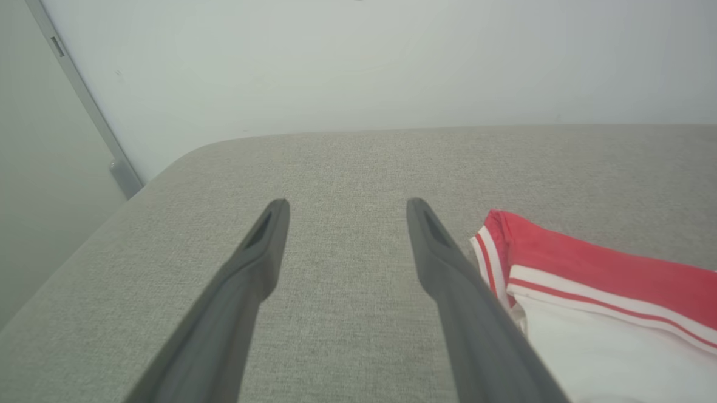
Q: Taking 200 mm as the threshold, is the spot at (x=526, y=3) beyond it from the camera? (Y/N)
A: Y
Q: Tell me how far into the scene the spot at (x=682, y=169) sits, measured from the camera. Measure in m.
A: Approximately 0.282 m
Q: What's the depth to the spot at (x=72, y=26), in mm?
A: Approximately 548 mm
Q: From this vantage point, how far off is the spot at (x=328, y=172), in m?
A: Approximately 0.343 m
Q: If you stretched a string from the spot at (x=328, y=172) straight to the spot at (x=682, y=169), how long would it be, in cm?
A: Approximately 37.0 cm
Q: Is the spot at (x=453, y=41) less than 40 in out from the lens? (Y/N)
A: Y
